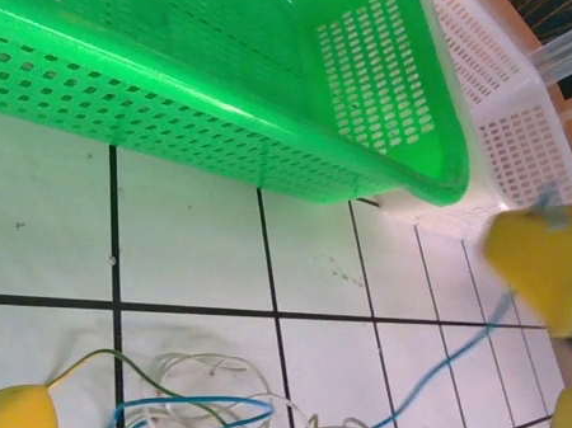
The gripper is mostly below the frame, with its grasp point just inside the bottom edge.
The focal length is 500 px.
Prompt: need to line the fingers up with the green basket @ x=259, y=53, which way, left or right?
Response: left

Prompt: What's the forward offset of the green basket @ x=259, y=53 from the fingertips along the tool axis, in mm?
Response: 317

